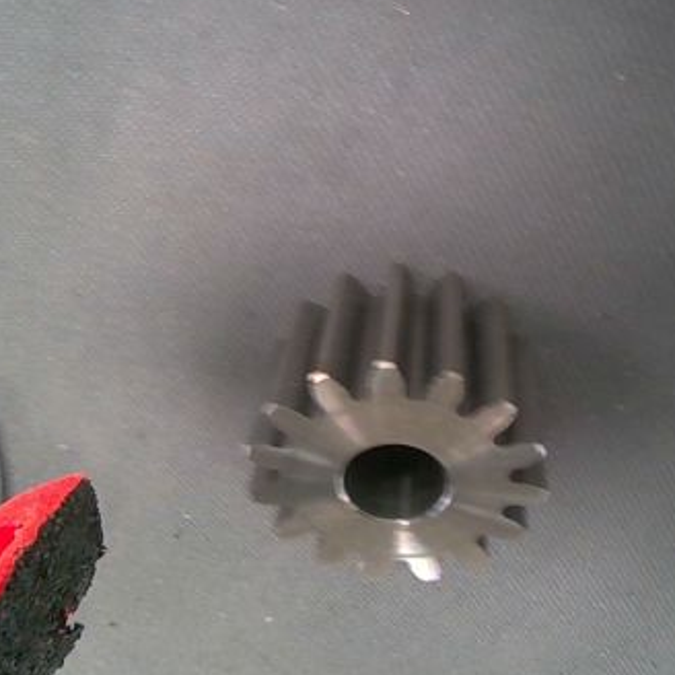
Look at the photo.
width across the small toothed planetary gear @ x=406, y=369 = 3.6 cm
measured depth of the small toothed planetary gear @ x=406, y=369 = 10.3 cm
